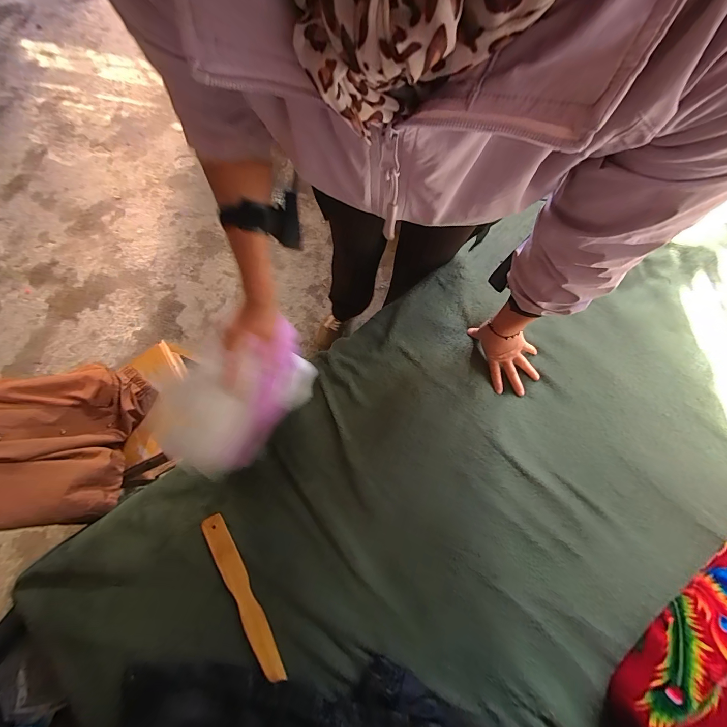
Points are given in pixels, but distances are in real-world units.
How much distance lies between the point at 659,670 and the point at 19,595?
937mm

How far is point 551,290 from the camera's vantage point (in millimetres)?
374

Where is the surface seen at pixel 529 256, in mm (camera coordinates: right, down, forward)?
(205, -132, 394)

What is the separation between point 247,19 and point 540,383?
25.02 inches

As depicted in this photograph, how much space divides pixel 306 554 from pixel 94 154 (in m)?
1.82

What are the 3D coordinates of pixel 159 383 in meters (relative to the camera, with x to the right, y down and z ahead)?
(-0.536, 0.053, 0.838)

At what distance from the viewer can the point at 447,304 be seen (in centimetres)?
64.4

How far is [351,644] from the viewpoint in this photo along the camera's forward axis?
47.0 centimetres

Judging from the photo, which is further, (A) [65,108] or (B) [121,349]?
(A) [65,108]

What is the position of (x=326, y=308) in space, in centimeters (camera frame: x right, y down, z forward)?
(-14.4, -21.2, 122.5)

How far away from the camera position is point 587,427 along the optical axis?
57.5 centimetres

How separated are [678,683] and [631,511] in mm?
212

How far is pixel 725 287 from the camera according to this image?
2.115ft

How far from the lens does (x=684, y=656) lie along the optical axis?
15.67 inches

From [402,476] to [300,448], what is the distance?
18.1 centimetres

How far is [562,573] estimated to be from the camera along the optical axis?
504 mm

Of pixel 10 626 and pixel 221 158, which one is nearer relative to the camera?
pixel 221 158

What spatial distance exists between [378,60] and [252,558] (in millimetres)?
593

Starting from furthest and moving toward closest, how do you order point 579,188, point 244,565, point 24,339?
1. point 24,339
2. point 244,565
3. point 579,188

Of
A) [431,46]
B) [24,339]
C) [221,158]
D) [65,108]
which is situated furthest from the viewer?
[65,108]

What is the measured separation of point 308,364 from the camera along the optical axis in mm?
527

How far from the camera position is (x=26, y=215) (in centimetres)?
129.4

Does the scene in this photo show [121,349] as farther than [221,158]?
Yes
